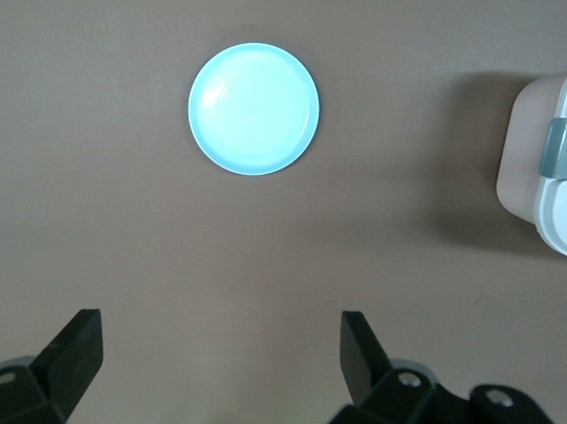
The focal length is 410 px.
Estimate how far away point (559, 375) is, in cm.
63.3
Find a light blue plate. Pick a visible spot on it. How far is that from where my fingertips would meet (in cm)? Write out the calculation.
Where the fingertips would meet: pixel (221, 333), depth ≈ 16.4 cm
Light blue plate: pixel (254, 108), depth ≈ 58.7 cm
Ahead = object depth - fingertip depth = 58.7 - 16.4 = 42.3 cm
Right of the fingertips ≈ 2.1 cm
Down from the fingertips ≈ -16.6 cm
Distance = √(ahead² + right² + down²) = √(42.3² + 2.1² + (-16.6)²) = 45.5 cm
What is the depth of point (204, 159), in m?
0.61
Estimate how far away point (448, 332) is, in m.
0.63
